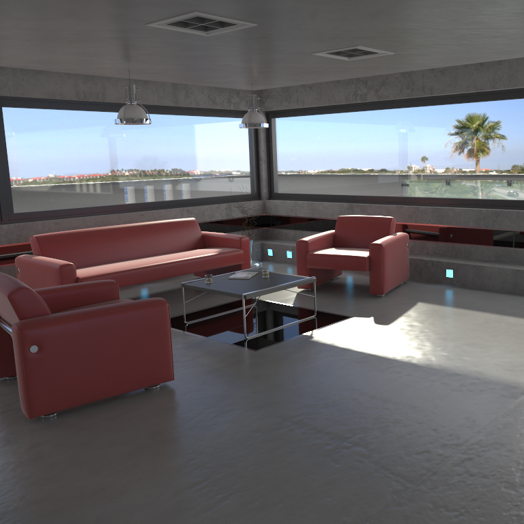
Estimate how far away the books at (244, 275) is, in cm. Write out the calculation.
Edges: (228, 278), (257, 273)
Actual size ≈ 32.2 cm
Size in the image = √((257 − 228)² + (278 − 273)²) = 29 px
Focal length ≈ 610 px
Distance = focal length × actual size ÷ size in the image = 610 × 32.2 ÷ 29 = 677.3 cm
